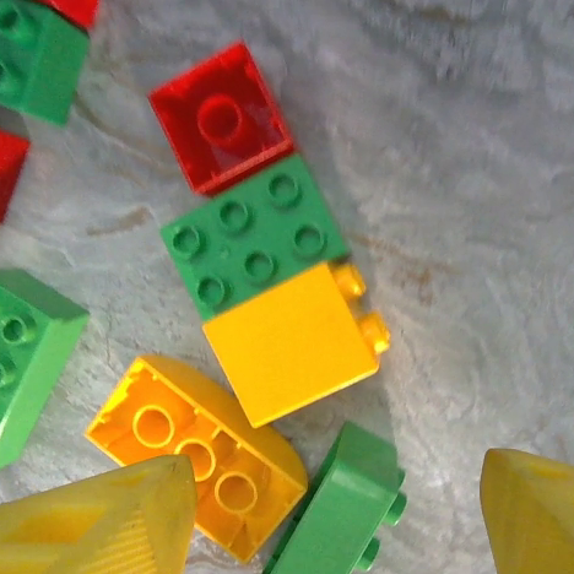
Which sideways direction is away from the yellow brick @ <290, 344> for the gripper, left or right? right
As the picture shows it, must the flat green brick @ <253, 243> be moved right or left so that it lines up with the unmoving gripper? right
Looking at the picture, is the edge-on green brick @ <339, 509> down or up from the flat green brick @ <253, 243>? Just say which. down
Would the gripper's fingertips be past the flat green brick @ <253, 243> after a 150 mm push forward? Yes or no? yes
